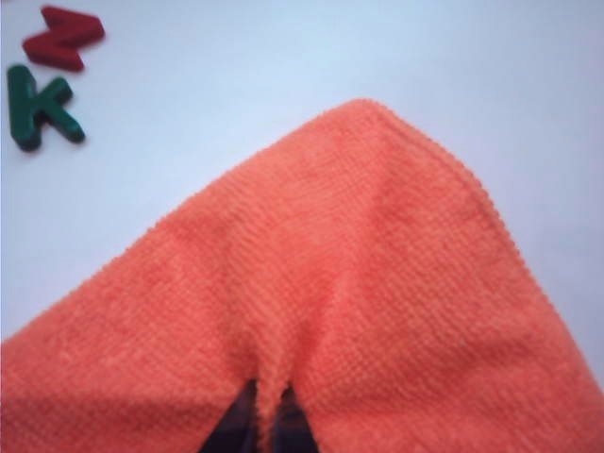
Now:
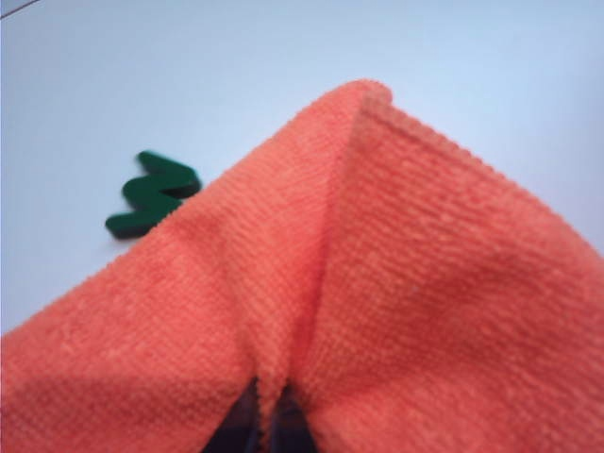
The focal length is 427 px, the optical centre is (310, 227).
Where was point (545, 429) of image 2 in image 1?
out of view
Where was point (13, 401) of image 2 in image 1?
moved
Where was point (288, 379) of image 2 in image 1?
moved
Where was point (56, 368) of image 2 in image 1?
moved
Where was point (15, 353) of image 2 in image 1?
moved
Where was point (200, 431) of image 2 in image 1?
moved
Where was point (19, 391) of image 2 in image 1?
moved
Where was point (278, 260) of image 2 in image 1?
moved
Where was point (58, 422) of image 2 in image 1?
moved
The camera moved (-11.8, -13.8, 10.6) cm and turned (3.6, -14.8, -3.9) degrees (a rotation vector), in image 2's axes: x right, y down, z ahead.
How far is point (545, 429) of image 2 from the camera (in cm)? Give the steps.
Match in image 1: out of view, so can't triangulate
Depth ≈ 8.2 cm
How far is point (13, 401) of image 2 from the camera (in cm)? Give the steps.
Match in image 1: it moved, so can't triangulate
Depth ≈ 9.9 cm
